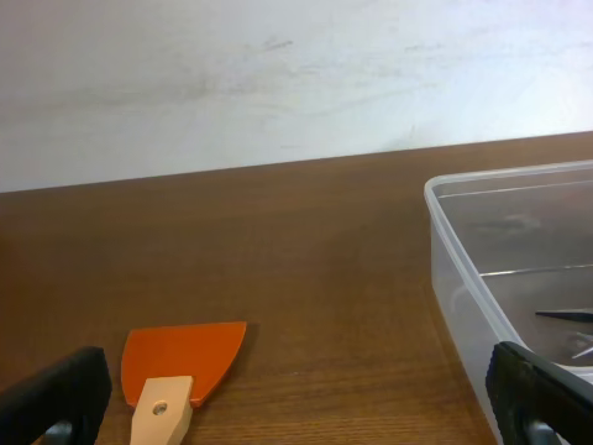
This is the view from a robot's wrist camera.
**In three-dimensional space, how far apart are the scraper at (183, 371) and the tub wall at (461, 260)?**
0.204 m

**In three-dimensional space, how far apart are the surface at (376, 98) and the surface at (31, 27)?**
0.475 m

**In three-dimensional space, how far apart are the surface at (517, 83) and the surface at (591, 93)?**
0.111 m

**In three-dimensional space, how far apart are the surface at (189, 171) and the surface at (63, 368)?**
0.576 m

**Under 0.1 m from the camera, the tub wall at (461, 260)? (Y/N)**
N

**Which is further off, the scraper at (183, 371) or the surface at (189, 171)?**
the surface at (189, 171)

